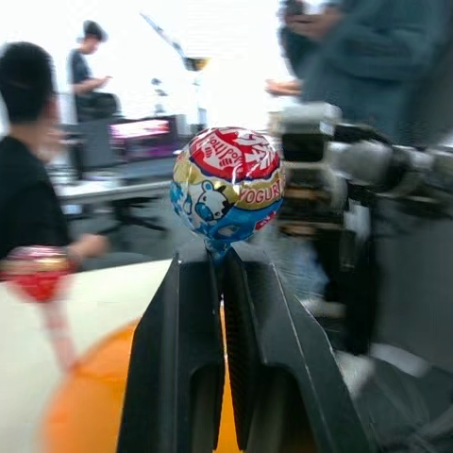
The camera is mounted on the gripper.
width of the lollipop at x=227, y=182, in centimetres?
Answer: Roughly 2.6 centimetres.
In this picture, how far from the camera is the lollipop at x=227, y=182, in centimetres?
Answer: Roughly 7.6 centimetres.
